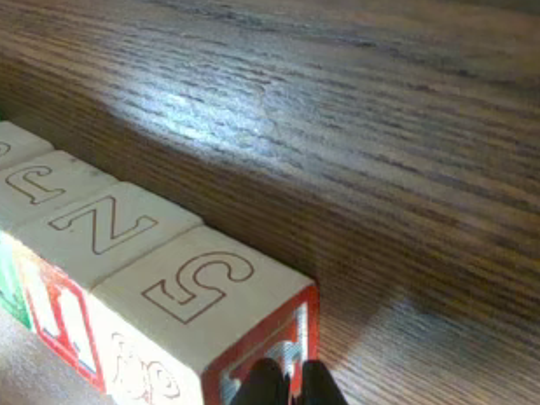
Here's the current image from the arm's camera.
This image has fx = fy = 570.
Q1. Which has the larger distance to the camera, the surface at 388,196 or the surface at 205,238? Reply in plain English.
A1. My answer is the surface at 205,238.

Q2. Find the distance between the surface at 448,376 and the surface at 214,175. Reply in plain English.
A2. Roughly 2.3 in in a straight line.

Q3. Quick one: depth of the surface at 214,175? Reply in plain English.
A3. The surface at 214,175 sits about 4.5 in away.

